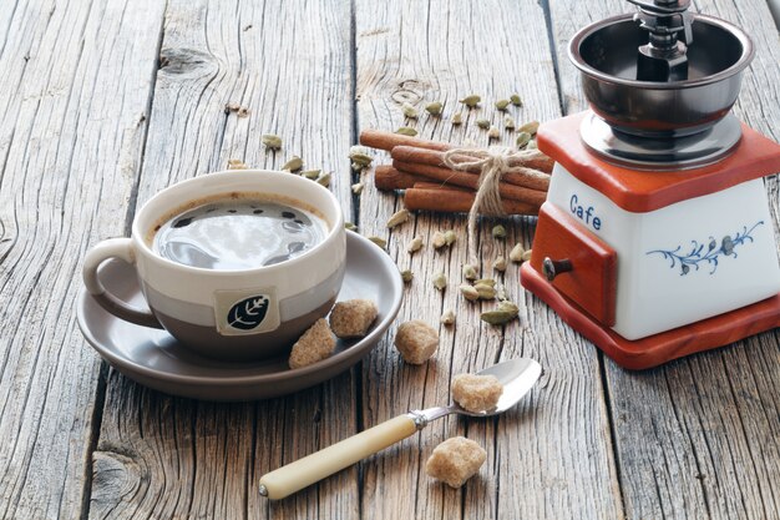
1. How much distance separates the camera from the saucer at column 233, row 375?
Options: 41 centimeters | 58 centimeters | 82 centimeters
82 centimeters
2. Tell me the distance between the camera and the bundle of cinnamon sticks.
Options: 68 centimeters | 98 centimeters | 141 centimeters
98 centimeters
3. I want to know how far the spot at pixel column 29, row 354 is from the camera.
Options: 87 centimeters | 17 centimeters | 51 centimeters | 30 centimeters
87 centimeters
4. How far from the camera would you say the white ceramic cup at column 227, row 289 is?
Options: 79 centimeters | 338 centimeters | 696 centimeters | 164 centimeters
79 centimeters
